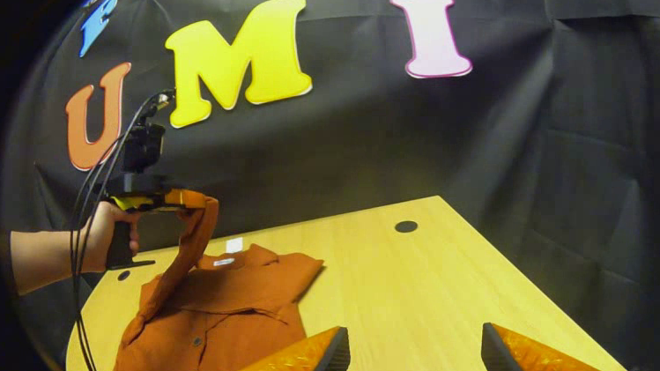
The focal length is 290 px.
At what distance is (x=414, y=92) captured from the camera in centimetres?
62.7

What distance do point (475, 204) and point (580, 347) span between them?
2.031 feet

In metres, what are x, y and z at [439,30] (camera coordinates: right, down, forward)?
(0.231, -0.452, 0.572)

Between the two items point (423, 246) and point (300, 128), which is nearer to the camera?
point (423, 246)

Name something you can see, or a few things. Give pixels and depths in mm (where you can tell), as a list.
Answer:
- black cloth wall (555, 155): 618 mm
- rust-orange shirt (225, 314): 440 mm
- sleeve (189, 252)
- wooden table (423, 287): 411 mm

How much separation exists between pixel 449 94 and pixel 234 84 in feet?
1.717

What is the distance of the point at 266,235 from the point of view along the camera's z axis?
2.453 feet

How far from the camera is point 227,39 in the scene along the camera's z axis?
0.573 metres

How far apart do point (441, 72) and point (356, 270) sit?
55.2 cm

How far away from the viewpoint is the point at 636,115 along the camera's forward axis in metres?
0.337

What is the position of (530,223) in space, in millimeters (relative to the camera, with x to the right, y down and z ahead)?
(646, 131, 742)

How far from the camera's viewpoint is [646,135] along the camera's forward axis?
1.048ft

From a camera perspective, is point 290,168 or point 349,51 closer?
point 349,51

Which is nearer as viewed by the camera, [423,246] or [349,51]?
[423,246]

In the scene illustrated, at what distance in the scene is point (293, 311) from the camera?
42.0cm

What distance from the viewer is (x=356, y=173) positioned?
0.722m

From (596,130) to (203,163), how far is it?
1.009 meters

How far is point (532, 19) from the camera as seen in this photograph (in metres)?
0.523
